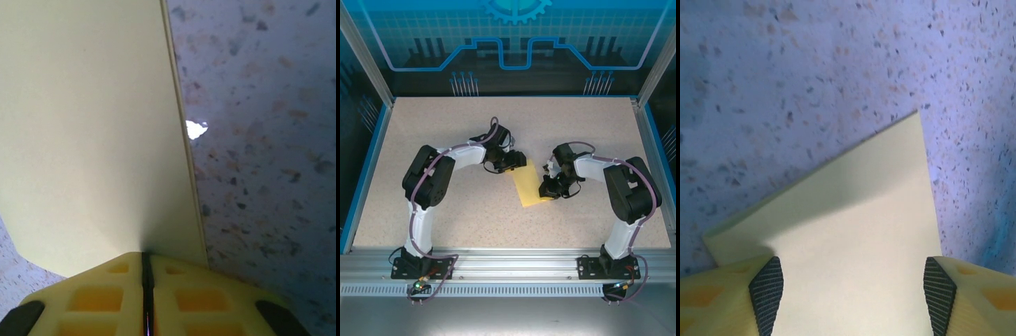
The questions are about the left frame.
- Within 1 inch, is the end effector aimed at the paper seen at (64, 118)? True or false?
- False.
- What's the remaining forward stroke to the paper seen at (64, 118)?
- It's 0.011 meters.
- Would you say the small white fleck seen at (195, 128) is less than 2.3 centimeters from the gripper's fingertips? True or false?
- False.
